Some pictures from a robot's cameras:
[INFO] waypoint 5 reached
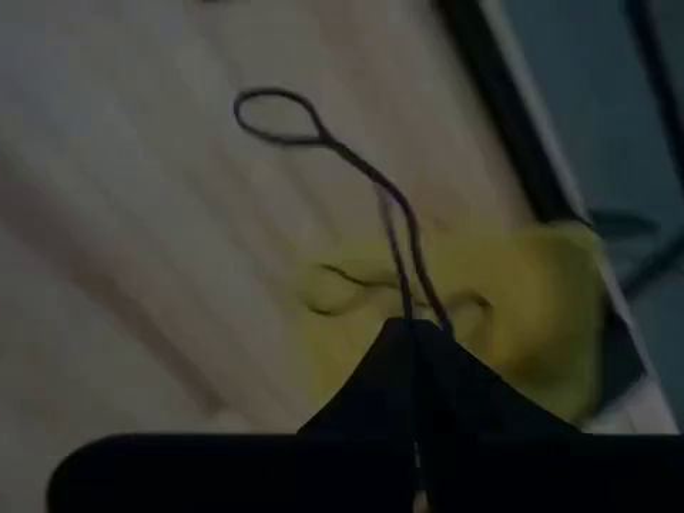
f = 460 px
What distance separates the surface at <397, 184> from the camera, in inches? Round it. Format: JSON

{"value_in": 12}

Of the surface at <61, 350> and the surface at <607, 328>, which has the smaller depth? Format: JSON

{"value": "surface at <61, 350>"}

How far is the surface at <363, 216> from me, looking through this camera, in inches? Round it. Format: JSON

{"value_in": 12}

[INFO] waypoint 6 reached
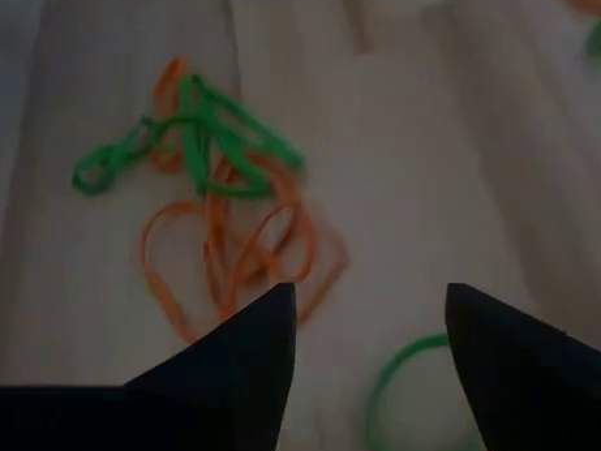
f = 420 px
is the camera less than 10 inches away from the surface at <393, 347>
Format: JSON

{"value": true}

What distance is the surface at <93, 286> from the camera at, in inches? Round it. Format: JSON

{"value_in": 8}

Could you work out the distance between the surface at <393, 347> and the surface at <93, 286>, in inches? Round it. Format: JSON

{"value_in": 6}

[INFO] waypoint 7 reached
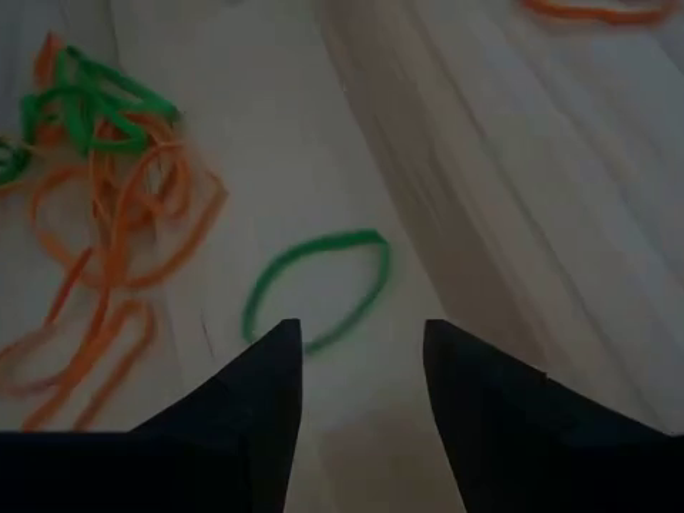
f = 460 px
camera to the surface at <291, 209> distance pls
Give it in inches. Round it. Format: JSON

{"value_in": 8}

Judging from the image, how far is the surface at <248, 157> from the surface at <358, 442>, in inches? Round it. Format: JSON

{"value_in": 6}

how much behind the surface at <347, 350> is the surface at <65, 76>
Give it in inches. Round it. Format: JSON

{"value_in": 3}

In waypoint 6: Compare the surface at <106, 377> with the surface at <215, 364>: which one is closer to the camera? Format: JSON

{"value": "surface at <215, 364>"}

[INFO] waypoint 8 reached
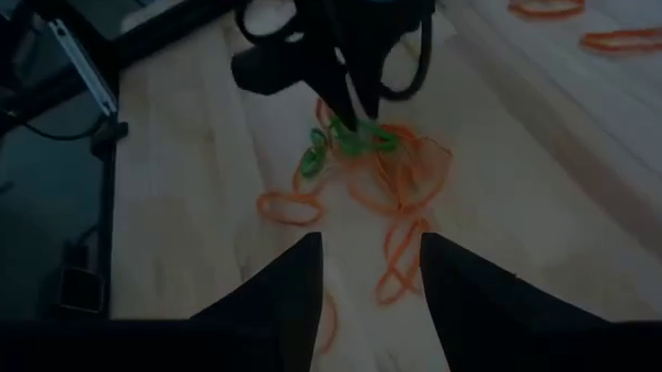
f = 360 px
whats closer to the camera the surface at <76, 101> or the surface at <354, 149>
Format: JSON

{"value": "surface at <354, 149>"}

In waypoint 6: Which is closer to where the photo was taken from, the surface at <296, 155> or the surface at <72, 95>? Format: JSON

{"value": "surface at <296, 155>"}

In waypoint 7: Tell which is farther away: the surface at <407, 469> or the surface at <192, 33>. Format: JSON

{"value": "surface at <192, 33>"}

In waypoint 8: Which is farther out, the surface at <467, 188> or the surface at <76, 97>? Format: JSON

{"value": "surface at <76, 97>"}

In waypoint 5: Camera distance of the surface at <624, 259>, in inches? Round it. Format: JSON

{"value_in": 55}

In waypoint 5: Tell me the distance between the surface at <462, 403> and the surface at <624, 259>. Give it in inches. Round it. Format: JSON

{"value_in": 62}

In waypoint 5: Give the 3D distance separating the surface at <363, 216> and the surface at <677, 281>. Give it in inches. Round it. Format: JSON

{"value_in": 63}

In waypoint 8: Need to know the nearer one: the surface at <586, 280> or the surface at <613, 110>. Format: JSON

{"value": "surface at <586, 280>"}

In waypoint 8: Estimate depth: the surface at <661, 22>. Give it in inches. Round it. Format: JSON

{"value_in": 13}

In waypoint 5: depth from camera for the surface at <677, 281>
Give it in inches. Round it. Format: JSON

{"value_in": 58}

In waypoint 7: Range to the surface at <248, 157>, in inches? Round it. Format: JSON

{"value_in": 9}

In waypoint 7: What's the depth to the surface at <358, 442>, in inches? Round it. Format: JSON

{"value_in": 7}

